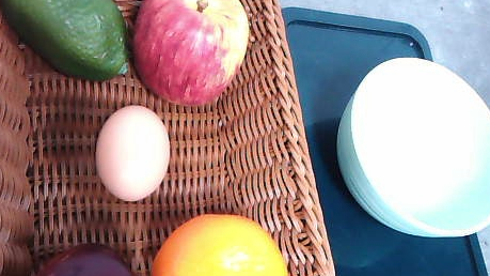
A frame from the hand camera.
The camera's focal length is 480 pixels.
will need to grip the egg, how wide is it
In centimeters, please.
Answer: Around 4.2 cm
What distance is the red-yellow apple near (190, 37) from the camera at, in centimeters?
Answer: Around 27.9 cm
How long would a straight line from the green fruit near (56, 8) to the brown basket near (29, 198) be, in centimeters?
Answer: Around 10.8 cm
